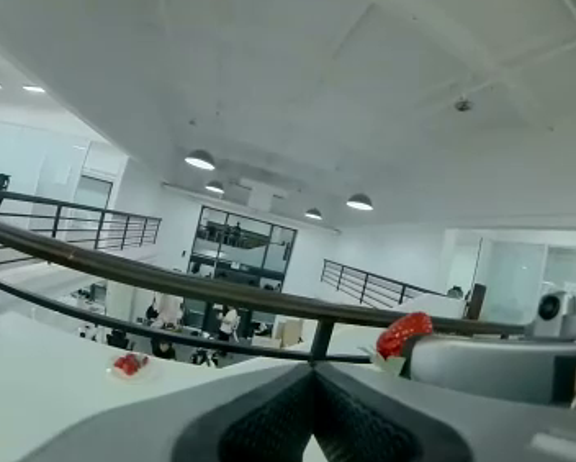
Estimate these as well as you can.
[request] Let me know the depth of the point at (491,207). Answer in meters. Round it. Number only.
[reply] 3.3
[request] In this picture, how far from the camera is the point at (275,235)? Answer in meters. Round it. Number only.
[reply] 7.8
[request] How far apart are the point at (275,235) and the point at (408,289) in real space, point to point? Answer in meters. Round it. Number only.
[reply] 4.3
